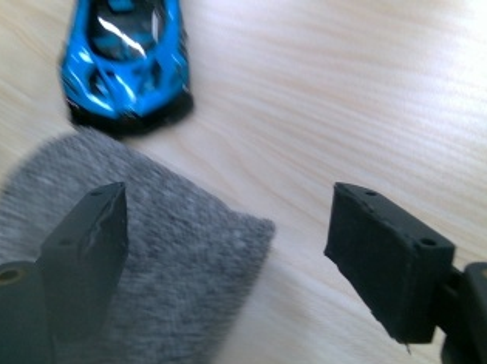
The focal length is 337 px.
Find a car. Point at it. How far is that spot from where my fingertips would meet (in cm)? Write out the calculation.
Where the fingertips would meet: at (225, 204), depth ≈ 11.2 cm
Car: at (127, 64), depth ≈ 16.8 cm
Forward = object depth − fingertip depth = 16.8 − 11.2 = 5.6 cm
Right of the fingertips ≈ -4.4 cm
Down from the fingertips ≈ -6.7 cm
Distance = √(forward² + right² + down²) = √(5.6² + (-4.4)² + (-6.7)²) = 9.8 cm
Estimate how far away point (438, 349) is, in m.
0.110
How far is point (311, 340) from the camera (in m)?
0.122
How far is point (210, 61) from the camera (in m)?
0.200
